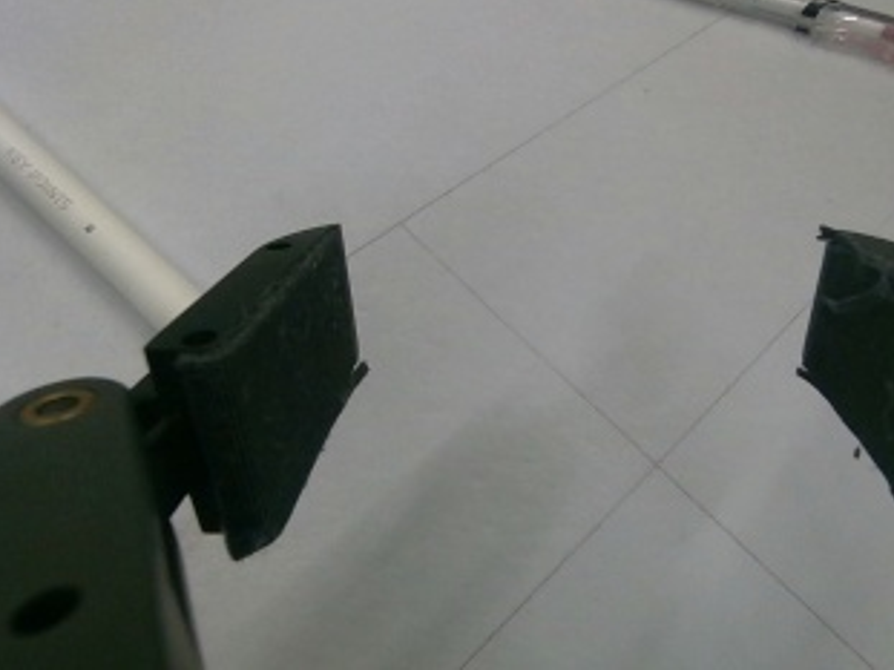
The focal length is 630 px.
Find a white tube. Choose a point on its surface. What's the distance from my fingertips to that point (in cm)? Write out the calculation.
Where the fingertips would meet: at (568, 298), depth ≈ 10.8 cm
White tube: at (61, 202), depth ≈ 15.3 cm
Forward = object depth - fingertip depth = 15.3 - 10.8 = 4.5 cm
Right of the fingertips ≈ -12.3 cm
Down from the fingertips ≈ -2.6 cm
Straight-line distance = √(forward² + right² + down²) = √(4.5² + (-12.3)² + (-2.6)²) = 13.4 cm
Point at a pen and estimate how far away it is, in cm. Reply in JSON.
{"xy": [820, 15], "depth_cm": 22.2}
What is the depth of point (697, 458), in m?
0.142
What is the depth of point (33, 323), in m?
0.147
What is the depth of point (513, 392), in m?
0.147
